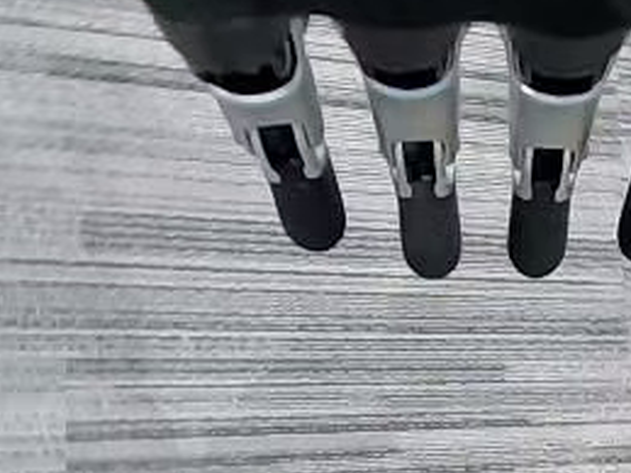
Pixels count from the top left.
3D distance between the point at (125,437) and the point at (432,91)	462 mm
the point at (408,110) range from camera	154 mm
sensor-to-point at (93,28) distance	626 mm
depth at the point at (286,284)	590 mm
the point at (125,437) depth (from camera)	552 mm
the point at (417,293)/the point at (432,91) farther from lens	The point at (417,293)
